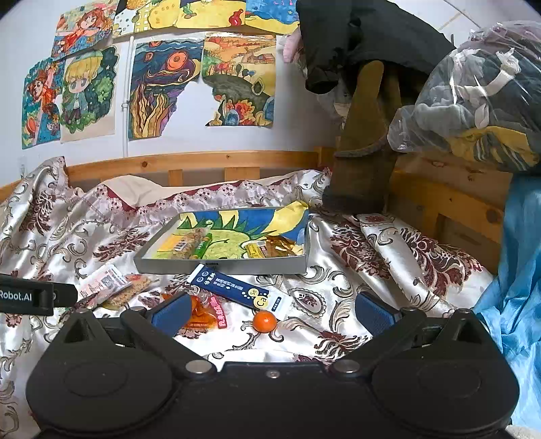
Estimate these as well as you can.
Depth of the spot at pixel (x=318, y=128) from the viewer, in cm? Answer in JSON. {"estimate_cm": 88.3}
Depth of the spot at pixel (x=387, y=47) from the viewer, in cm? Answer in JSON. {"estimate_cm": 38.5}
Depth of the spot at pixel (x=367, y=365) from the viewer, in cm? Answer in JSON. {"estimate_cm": 5.5}
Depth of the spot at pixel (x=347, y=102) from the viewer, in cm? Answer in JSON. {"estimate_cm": 57.5}
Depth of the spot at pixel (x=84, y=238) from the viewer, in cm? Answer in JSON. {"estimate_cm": 51.6}
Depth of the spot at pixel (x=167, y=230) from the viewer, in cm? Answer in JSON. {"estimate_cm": 61.9}
